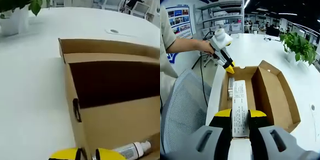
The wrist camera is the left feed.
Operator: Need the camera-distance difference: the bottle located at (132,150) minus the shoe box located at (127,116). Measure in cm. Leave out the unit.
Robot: -7.2
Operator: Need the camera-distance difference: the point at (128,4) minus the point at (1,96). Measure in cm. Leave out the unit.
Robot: 223.1
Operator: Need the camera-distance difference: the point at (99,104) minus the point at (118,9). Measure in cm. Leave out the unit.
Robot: -206.8
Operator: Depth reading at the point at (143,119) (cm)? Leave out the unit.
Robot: 20.4
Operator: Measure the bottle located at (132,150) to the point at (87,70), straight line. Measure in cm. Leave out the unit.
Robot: 14.2
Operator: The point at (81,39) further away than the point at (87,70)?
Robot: yes
